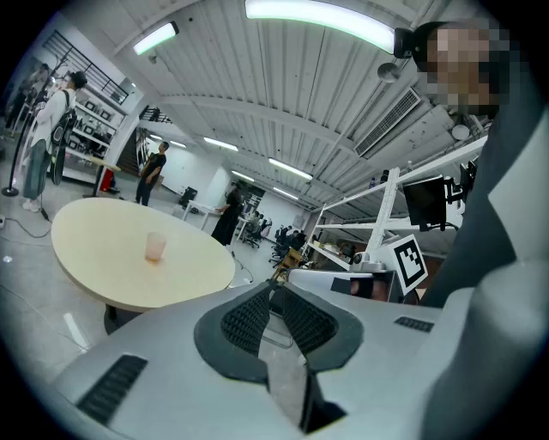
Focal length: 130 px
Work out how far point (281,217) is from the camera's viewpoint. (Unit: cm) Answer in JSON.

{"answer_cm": 544.9}

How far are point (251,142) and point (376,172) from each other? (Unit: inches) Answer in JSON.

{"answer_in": 141.4}

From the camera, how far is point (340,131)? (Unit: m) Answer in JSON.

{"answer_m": 1.997}

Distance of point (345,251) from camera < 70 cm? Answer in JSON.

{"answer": false}

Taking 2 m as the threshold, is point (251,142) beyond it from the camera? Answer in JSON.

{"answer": true}

